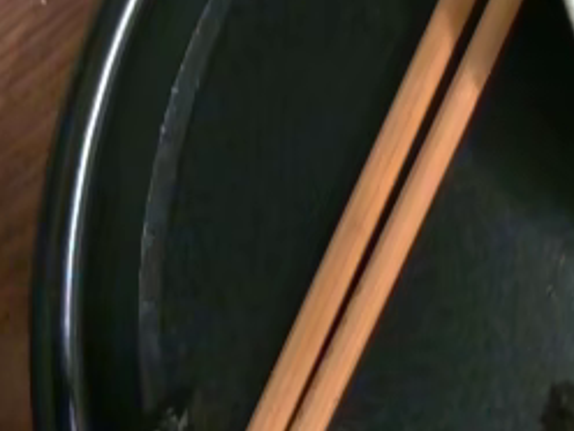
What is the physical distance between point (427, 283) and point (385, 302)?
1.0 cm

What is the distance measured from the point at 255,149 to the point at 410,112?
0.037 meters

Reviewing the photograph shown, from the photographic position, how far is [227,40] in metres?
0.178

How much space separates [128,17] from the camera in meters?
0.166

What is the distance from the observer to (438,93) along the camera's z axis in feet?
0.566

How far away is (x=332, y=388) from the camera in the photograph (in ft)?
0.559

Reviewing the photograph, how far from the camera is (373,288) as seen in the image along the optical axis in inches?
6.71

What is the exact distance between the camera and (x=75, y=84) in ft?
0.543

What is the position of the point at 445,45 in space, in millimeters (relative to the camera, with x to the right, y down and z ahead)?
(37, -40, 170)

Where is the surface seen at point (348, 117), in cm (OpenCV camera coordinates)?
(1.5, -2.3, 17.4)

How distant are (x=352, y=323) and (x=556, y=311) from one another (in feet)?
0.151

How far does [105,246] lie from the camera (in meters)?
0.174

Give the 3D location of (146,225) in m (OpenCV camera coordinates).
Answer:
(-0.031, 0.002, 0.177)

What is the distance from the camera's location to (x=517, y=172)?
16.9 cm

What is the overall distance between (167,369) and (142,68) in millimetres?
68

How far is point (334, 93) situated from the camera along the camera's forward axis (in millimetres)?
175

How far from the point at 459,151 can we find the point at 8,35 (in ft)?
0.369

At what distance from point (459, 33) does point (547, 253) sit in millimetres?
55
